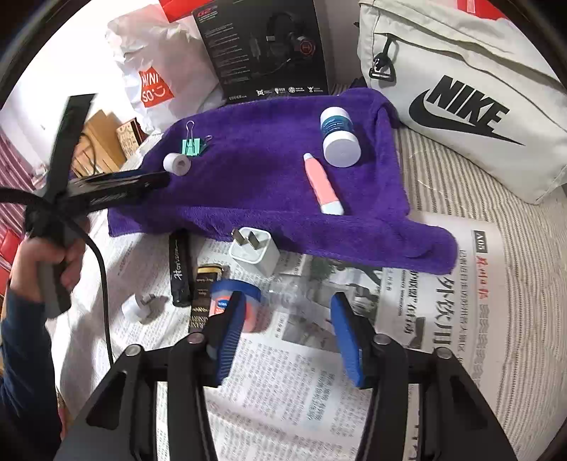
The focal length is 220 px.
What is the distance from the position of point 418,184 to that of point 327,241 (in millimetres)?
123

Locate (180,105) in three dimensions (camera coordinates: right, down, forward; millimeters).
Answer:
(-211, -268, 329)

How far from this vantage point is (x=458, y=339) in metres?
0.106

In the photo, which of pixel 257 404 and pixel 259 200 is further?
pixel 259 200

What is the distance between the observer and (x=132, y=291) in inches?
7.32

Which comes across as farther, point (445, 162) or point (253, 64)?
point (253, 64)

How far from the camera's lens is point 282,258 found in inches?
6.79

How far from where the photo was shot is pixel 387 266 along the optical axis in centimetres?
14.7

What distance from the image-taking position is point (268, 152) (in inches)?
9.57

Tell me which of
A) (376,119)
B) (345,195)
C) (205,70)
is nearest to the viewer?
(345,195)

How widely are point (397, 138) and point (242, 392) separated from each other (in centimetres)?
30.6

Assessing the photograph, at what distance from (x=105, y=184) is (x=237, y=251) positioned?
14.5 cm

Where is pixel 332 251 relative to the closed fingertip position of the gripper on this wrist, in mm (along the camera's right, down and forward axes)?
(31, -29, 25)

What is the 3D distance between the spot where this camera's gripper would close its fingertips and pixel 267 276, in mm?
41

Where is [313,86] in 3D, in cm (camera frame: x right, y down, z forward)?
(4.3, -26.6, 30.5)

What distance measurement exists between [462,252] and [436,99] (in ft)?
0.556

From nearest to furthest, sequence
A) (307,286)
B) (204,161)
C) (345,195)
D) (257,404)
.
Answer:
(257,404) < (307,286) < (345,195) < (204,161)

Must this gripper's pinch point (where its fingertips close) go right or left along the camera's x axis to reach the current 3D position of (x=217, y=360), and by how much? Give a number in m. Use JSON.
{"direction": "left", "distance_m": 0.027}

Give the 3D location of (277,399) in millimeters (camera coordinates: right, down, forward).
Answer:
(-7, 103, 115)

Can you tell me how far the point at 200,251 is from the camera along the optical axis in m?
0.194

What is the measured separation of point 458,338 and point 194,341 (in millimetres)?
160

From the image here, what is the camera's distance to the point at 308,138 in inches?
9.60

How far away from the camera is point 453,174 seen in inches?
7.19

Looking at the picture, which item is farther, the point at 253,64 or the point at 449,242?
the point at 253,64

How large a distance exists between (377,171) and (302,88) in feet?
0.812

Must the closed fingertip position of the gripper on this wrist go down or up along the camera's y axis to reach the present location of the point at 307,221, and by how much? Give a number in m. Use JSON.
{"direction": "up", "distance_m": 0.049}

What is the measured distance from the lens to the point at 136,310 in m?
0.152
